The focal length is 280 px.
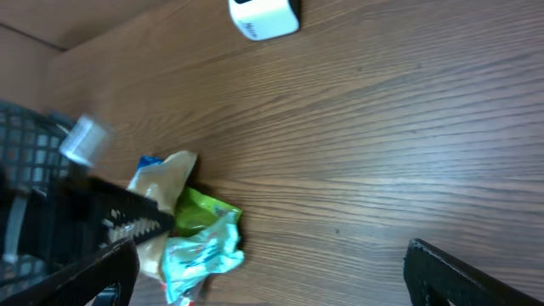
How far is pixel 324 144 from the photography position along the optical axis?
354 mm

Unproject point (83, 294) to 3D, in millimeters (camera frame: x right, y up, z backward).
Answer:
(-47, -36, -68)

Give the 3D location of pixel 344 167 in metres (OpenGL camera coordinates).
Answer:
(0.092, -0.019, -0.337)

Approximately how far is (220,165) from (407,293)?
29.7 cm

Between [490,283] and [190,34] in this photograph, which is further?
[190,34]

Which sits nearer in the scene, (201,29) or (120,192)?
(120,192)

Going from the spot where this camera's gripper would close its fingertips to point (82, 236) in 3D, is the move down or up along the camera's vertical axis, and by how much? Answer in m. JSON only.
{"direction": "down", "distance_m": 0.038}

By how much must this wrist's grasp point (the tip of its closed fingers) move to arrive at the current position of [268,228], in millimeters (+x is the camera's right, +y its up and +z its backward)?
(-2, -70, -284)

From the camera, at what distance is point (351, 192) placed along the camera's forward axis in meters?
0.328

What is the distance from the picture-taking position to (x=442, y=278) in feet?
0.244

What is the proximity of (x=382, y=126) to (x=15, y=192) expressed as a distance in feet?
1.179

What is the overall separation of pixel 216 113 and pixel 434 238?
0.348 metres

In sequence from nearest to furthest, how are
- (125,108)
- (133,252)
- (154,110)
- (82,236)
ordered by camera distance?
(133,252), (82,236), (154,110), (125,108)

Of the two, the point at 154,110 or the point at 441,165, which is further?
the point at 154,110

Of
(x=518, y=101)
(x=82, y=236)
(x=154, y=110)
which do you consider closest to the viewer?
(x=82, y=236)

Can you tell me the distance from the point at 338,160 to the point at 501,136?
0.161 meters

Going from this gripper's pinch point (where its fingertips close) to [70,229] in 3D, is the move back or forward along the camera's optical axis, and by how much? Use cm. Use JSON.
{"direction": "forward", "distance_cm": 13.6}

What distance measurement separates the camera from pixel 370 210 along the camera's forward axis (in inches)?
12.38

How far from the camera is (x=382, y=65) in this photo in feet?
1.087

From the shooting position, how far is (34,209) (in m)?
0.224

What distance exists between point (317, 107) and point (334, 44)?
8.7cm

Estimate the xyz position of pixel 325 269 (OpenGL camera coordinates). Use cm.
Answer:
(6.7, -14.2, -33.1)

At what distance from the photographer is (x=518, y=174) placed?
253mm

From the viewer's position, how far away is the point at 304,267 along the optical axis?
0.344 m

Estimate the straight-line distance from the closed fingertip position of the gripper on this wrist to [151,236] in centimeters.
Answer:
22.0

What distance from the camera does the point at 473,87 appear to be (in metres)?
0.281

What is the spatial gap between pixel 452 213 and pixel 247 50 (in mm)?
357
